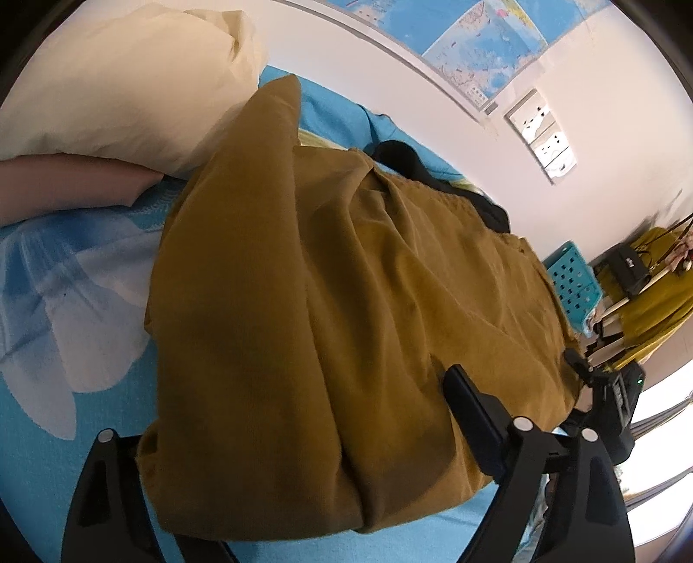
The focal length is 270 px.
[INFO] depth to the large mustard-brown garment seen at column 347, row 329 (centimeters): 9.0
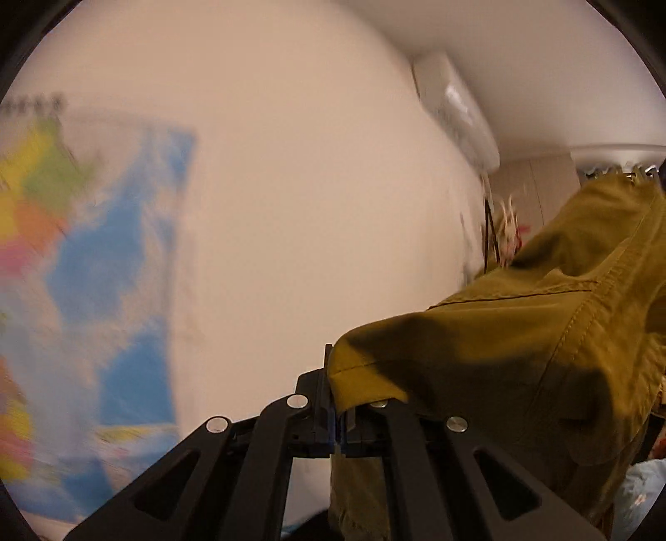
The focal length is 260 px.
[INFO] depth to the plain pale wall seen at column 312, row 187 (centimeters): 43.8
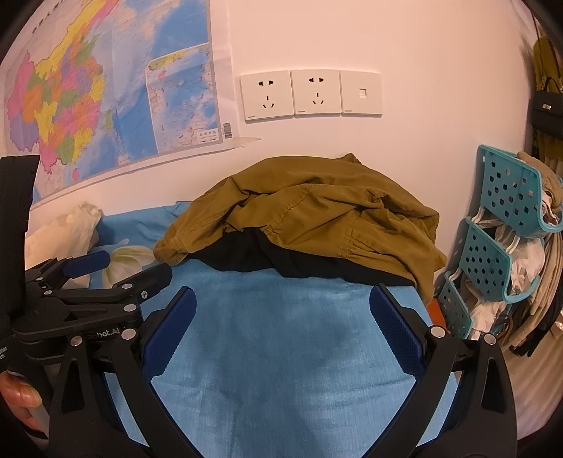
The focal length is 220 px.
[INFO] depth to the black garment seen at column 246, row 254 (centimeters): 28.1
